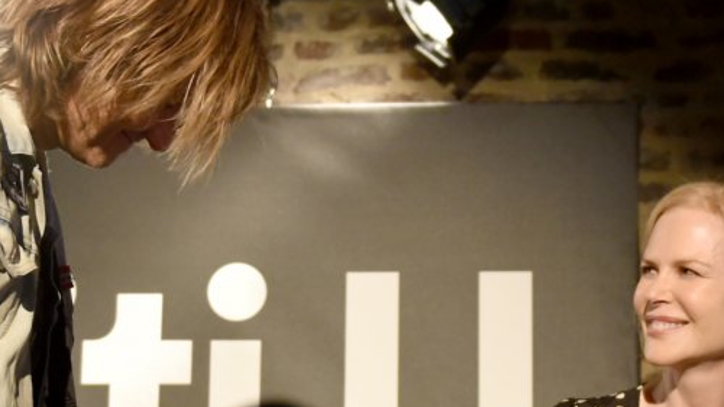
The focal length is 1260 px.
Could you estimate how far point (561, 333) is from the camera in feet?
11.5

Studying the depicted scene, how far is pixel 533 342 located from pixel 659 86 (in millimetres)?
859

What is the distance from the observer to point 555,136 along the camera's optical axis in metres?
3.64

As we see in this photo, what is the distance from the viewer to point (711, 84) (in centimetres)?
375

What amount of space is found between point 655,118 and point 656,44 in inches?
8.8

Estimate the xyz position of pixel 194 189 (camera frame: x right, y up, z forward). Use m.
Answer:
(-0.49, 0.04, 3.71)

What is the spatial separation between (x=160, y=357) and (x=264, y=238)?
1.50 feet

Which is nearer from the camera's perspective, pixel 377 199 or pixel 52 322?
pixel 52 322

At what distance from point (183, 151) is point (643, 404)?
1.13 metres

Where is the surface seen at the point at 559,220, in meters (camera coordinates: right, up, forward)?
(0.55, -0.05, 3.58)

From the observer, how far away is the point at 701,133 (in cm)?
372

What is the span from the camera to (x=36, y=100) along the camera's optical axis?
1.85 m

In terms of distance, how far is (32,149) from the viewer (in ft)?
6.19

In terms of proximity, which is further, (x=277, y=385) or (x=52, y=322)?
(x=277, y=385)

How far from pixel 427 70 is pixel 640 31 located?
63 cm

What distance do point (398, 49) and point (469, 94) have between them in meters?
0.26

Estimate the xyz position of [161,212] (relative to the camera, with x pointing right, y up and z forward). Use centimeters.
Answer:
(-59, -3, 370)

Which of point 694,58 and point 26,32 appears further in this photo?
point 694,58

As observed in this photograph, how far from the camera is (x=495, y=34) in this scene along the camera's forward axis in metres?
3.84

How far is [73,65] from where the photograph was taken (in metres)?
1.84

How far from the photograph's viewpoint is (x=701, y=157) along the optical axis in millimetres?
3710
